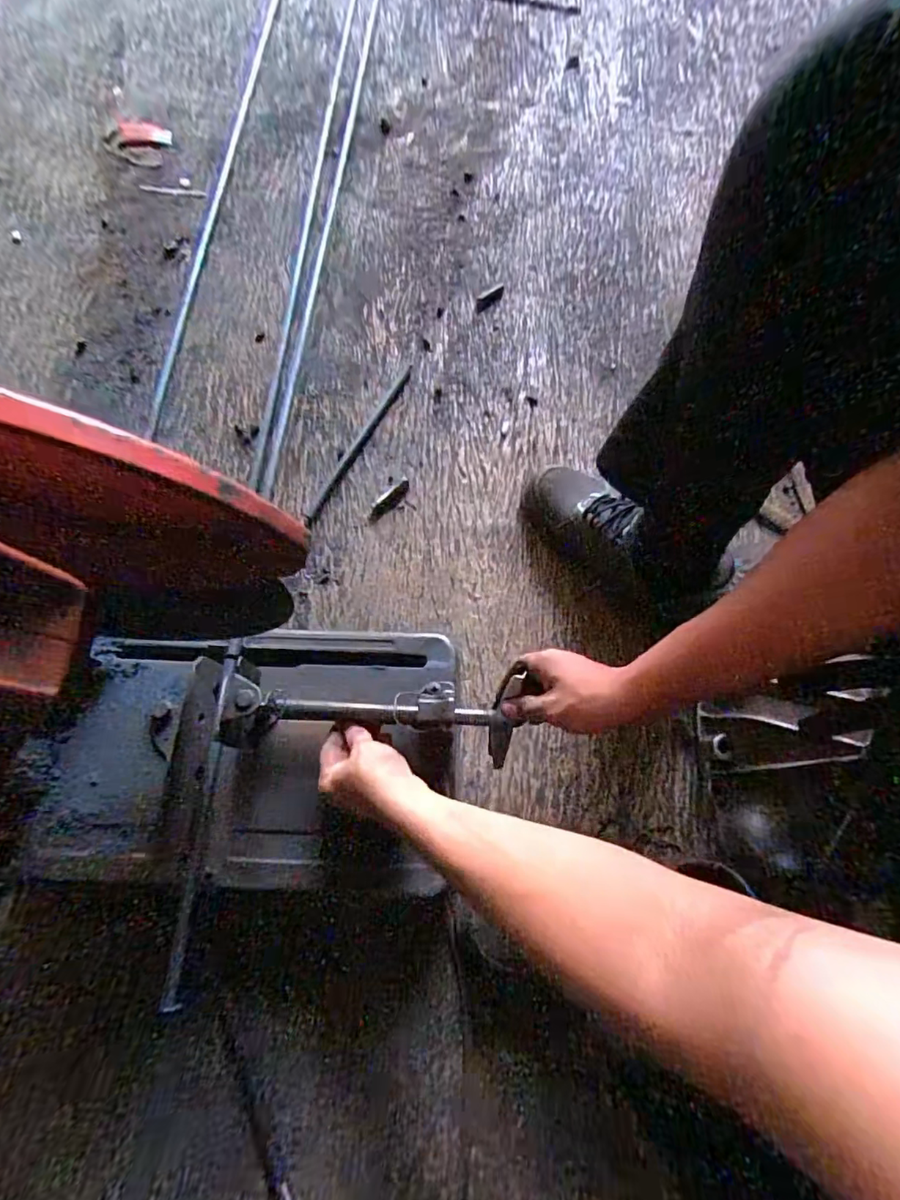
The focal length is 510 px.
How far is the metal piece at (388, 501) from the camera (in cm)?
67.1
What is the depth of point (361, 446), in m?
0.711
